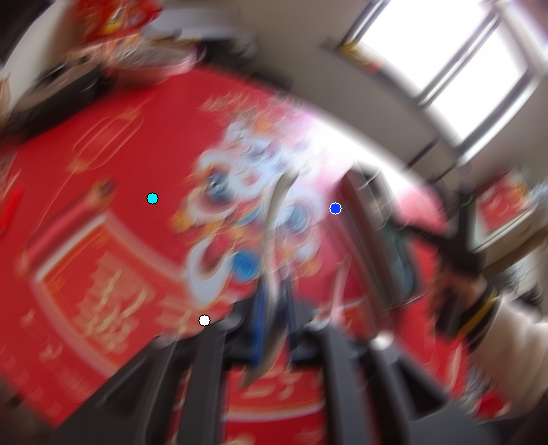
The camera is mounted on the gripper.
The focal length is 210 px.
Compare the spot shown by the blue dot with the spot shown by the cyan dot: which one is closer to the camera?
The spot shown by the cyan dot is nearer.
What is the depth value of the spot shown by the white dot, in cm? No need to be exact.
Close to 19 centimeters.
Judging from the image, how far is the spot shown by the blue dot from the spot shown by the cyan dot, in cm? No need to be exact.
That's roughly 29 centimeters.
